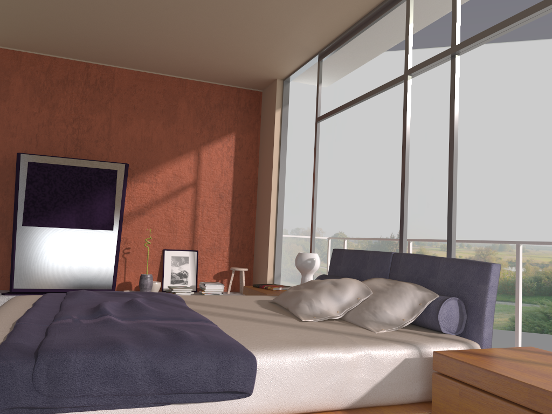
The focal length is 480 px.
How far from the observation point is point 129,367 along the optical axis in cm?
162

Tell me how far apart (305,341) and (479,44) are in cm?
237

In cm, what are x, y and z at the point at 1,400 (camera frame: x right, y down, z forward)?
(-85, 60, 148)

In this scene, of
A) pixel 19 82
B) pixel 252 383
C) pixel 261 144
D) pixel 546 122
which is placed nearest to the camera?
pixel 252 383

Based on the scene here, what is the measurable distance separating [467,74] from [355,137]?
5734 millimetres

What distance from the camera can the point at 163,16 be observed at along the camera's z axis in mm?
4729

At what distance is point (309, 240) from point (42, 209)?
18612mm

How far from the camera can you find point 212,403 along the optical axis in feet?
5.74

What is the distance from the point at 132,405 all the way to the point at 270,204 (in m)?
4.71

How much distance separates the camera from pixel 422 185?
72.2 feet

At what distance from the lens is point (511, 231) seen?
67.9ft

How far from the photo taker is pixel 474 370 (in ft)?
5.89

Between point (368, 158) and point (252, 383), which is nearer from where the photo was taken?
point (252, 383)

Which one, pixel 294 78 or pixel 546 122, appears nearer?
pixel 294 78

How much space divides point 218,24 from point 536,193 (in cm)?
1962

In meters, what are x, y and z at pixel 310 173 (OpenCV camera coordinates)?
(1.70, -1.67, 23.71)

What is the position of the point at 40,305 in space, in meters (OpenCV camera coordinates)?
(-1.27, 0.53, 2.57)

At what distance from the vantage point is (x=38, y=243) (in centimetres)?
535

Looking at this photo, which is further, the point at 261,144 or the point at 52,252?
the point at 261,144

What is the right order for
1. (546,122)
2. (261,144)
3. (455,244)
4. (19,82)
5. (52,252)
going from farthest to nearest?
1. (546,122)
2. (261,144)
3. (19,82)
4. (52,252)
5. (455,244)

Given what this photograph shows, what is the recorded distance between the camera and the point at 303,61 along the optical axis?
5719mm

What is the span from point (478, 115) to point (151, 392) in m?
22.5

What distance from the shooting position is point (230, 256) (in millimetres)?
6626
